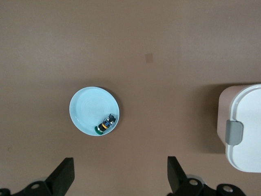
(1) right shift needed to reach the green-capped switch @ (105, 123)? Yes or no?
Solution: no
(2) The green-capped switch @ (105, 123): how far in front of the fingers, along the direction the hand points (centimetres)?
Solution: 38.1
